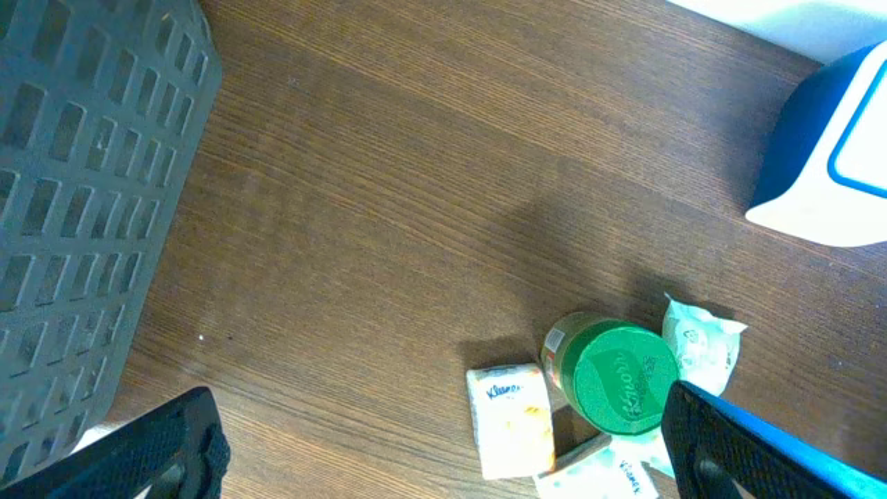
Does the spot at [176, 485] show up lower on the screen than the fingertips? Yes
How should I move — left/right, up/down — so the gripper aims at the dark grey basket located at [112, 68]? Left by 6.6 inches and up by 2.2 inches
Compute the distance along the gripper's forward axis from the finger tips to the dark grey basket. Roughly 6.8 inches
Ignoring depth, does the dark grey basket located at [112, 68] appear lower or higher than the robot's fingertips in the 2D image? Higher
